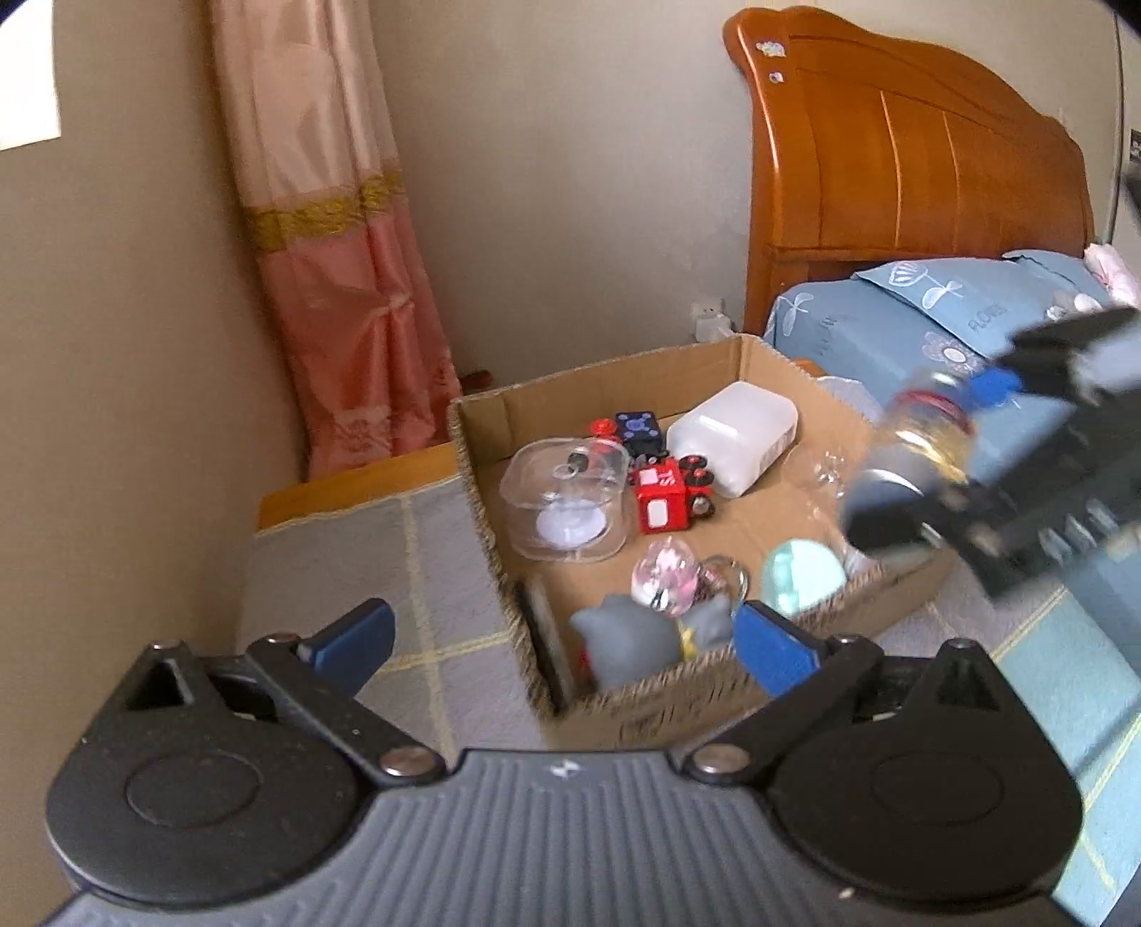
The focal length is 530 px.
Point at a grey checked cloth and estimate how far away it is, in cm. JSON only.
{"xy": [428, 557], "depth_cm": 35.0}
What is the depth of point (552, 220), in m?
0.976
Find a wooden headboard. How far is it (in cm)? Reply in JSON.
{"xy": [906, 165], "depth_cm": 88.1}
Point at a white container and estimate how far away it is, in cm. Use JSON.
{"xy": [735, 436], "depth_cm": 33.6}
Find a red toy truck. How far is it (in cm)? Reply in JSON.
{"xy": [667, 496], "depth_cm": 31.3}
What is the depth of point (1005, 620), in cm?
25.7
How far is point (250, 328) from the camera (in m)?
0.594
